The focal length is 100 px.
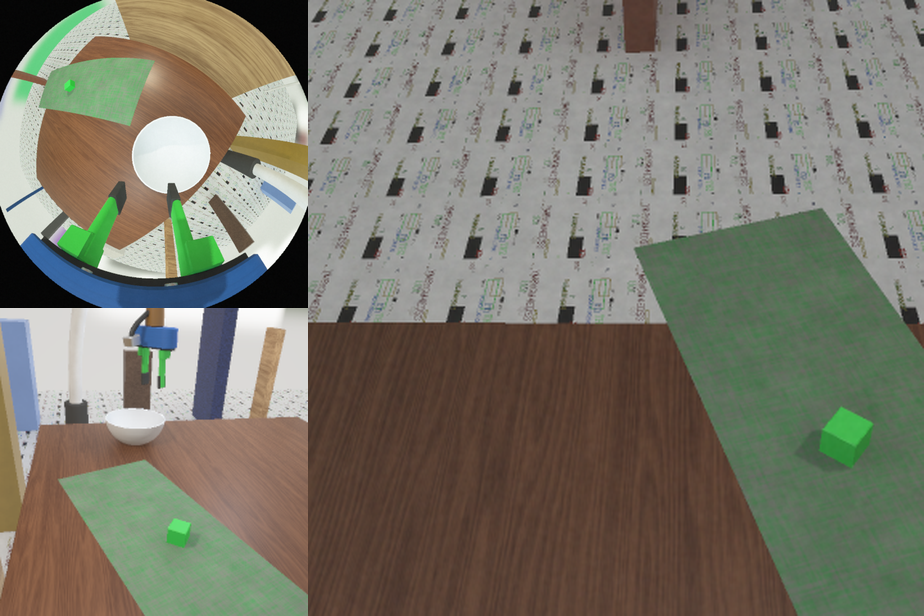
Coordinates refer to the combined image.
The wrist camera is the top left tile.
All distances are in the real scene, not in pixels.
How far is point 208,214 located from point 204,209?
21.0 cm

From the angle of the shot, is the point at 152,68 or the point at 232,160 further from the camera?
the point at 232,160

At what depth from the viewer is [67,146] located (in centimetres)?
30.1

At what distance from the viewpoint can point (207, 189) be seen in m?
1.308

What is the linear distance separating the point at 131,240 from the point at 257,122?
7.614 feet

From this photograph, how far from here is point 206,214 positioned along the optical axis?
1.408 m

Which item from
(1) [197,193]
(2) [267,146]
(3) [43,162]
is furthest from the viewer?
(1) [197,193]

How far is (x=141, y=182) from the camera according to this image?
0.311 metres

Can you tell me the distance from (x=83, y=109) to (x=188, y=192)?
1.533ft

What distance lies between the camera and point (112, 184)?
0.318 metres

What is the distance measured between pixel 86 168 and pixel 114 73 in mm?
352

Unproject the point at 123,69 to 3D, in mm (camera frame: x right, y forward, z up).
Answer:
(-99, 241, 282)

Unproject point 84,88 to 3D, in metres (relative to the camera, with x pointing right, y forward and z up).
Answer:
(-0.255, 0.256, 0.240)

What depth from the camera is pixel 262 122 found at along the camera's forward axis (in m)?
1.034

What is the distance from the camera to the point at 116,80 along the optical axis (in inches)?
9.84

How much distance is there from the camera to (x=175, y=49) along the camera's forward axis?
349 mm

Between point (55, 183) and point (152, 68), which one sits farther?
point (55, 183)
